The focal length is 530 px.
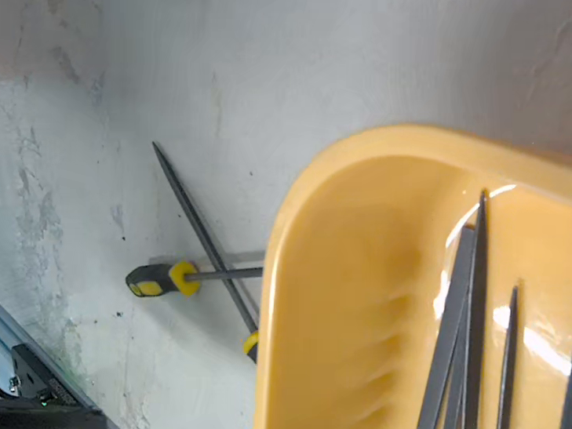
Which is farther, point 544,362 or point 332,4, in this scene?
point 332,4

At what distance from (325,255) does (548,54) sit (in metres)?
0.081

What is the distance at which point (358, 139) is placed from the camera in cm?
11.2

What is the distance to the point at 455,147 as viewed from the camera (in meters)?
0.092

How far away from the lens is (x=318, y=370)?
0.540 ft

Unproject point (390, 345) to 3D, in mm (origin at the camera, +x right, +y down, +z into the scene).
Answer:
(38, 44, 185)

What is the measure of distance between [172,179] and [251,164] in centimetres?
6.6

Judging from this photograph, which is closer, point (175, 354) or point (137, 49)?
point (137, 49)

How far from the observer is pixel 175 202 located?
314 mm

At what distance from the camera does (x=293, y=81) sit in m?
0.221

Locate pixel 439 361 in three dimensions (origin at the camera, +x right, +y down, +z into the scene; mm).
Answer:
(55, 50, 181)

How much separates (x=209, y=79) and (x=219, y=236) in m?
0.072

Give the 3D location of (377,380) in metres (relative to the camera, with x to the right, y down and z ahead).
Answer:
(0.034, 0.057, 0.187)

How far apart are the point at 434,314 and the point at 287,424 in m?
0.061

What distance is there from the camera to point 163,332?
1.169ft

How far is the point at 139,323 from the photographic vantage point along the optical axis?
38.2cm

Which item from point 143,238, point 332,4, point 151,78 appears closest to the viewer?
point 332,4

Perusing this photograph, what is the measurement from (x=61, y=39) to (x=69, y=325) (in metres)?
0.219

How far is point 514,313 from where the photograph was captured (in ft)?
0.510

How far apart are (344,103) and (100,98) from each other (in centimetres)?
20.1

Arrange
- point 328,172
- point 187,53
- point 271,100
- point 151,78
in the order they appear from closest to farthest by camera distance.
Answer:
point 328,172, point 271,100, point 187,53, point 151,78

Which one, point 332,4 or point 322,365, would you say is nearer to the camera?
point 322,365

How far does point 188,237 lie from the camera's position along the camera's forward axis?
12.20 inches
